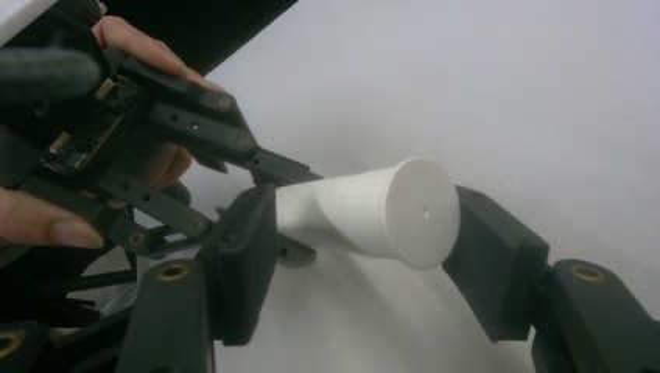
Give me the range from the camera to pixel x=626, y=19. A rough figure will do.
Answer: 18 cm.
Range to pixel x=421, y=277? A rough figure will do.
Answer: 15 cm.
Camera-to-pixel x=522, y=202 range? A rough figure will do.
Answer: 15 cm.
What distance separates pixel x=522, y=202 from pixel x=565, y=56? A rough figure will do.
Answer: 10 cm.
Determine whether pixel x=277, y=145 is located at a distance greater than 10 cm from the camera. (yes/no)
Answer: Yes.
Based on this photo, what's the distance between pixel x=277, y=145 and pixel x=413, y=41? A rough figure will do.
Answer: 14 cm.
Verify: pixel x=413, y=41 has smaller depth from the camera than pixel x=565, y=56. (yes/no)
Answer: No.
